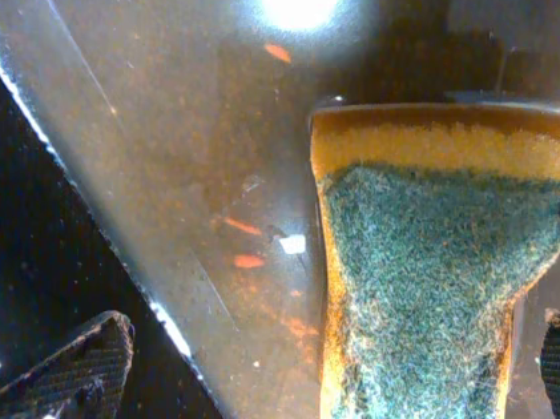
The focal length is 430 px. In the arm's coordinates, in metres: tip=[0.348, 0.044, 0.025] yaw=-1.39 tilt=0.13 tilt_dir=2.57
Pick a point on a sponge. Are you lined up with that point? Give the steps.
Sponge: pixel (459, 186)
Spot straight below the gripper: (333, 319)
Offset right in the image ≈ 0.023 m
Offset up in the image ≈ 0.037 m
Image right, in the arm's axes = (cos(yaw), sin(yaw)) = (cos(-1.39), sin(-1.39)) = (0.180, -0.984)
Image up, in the arm's axes = (-sin(yaw), cos(yaw)) = (0.984, 0.180)
Move = offset right * image right + offset up * image up = 0.023 * (0.180, -0.984) + 0.037 * (0.984, 0.180) = (0.041, -0.016) m
Target = tip + move = (0.348, 0.044) + (0.041, -0.016) = (0.389, 0.028) m
Distance to move = sqrt(0.041^2 + (-0.016)^2) = 0.044 m
Lined up (within 0.02 m)? 0.044 >= 0.02, so no
